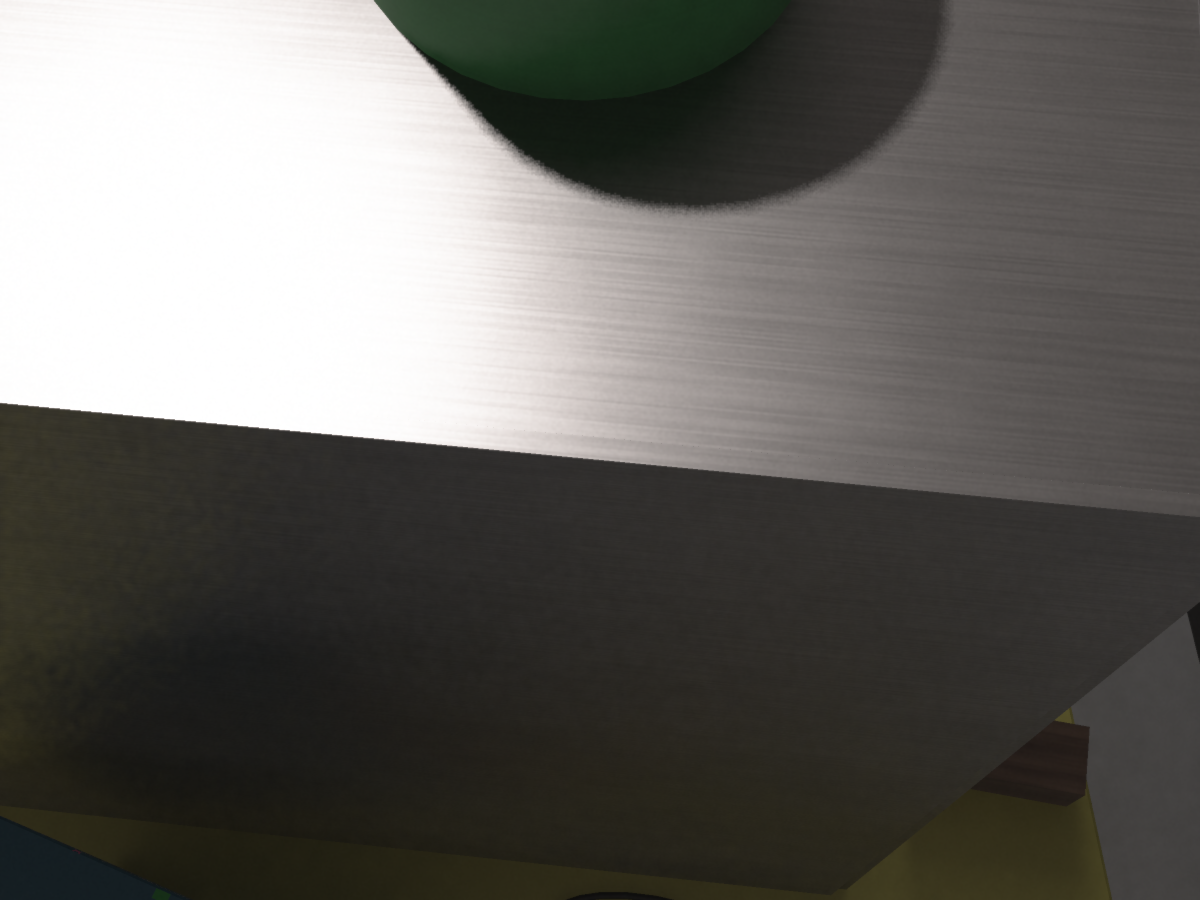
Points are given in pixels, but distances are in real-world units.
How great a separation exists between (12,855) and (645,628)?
31.7 centimetres

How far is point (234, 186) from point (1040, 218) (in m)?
0.14

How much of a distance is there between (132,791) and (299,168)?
46.8 cm

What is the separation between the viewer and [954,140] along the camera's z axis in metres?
0.28

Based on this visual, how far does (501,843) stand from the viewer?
2.302ft

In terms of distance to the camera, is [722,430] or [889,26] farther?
[889,26]

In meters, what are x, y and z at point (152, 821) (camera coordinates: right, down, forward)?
(-0.222, 0.184, 0.762)

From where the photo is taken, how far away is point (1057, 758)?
740 millimetres

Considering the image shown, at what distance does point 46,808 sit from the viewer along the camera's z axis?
759mm

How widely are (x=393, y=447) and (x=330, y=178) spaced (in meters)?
0.05

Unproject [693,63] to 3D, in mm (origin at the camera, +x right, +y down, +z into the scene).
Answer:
(17, -70, 279)

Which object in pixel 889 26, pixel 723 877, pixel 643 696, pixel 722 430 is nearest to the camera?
pixel 722 430

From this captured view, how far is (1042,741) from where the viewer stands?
74.3cm

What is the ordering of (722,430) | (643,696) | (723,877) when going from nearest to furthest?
(722,430)
(643,696)
(723,877)

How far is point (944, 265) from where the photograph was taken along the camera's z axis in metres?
0.27

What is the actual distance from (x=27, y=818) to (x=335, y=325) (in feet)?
1.94

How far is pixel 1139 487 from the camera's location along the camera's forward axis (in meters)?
0.25

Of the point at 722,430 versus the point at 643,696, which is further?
the point at 643,696

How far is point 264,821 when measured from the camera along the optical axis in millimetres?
718

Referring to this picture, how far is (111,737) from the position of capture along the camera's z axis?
551 mm

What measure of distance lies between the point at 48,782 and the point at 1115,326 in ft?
1.81

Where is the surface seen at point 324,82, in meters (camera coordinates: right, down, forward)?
(-0.051, -0.067, 0.283)
